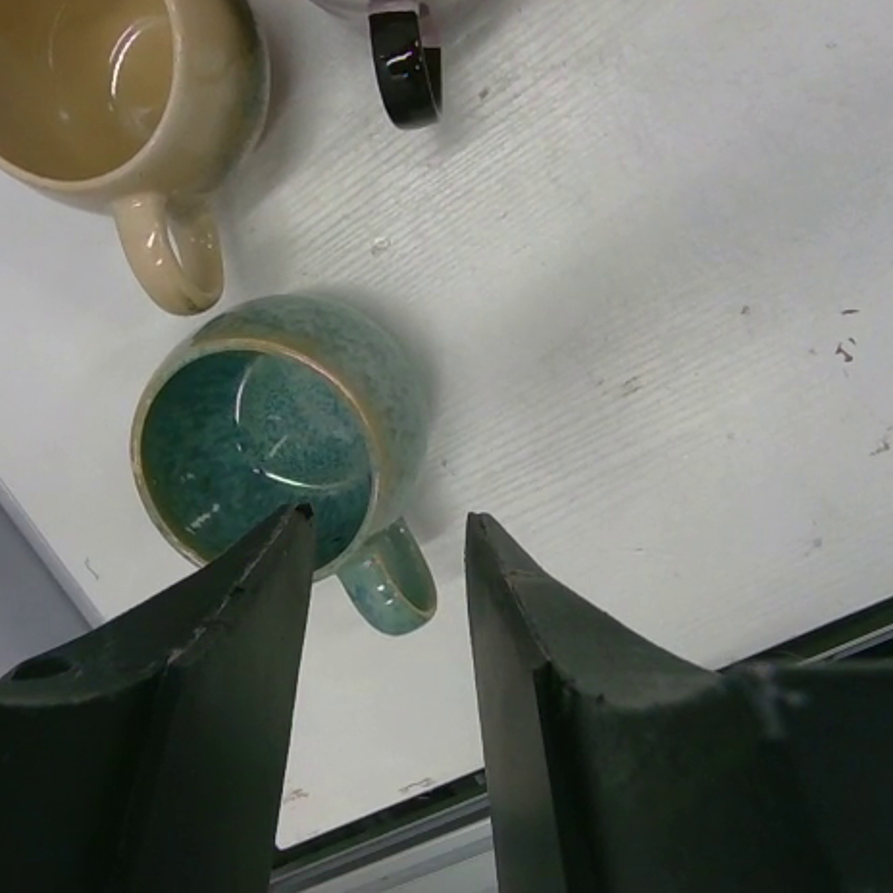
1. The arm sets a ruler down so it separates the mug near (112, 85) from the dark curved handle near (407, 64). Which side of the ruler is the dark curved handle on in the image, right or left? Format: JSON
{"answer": "right"}
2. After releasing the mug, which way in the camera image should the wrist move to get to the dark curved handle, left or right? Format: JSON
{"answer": "right"}
